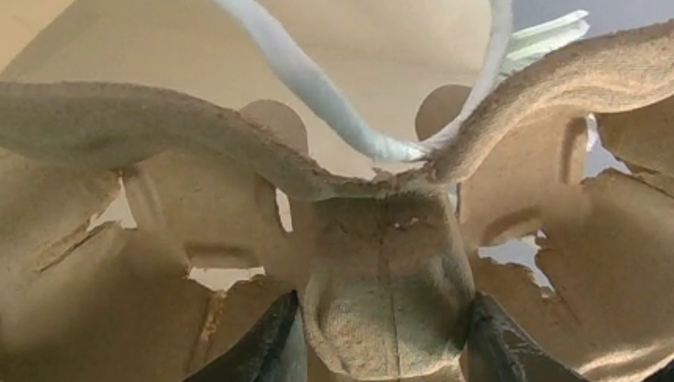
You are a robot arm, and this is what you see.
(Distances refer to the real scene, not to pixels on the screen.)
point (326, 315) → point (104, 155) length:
5.2 cm
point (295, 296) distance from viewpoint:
14.3 cm
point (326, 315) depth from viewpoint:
13.1 cm
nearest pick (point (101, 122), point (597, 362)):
point (101, 122)
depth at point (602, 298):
15.9 cm
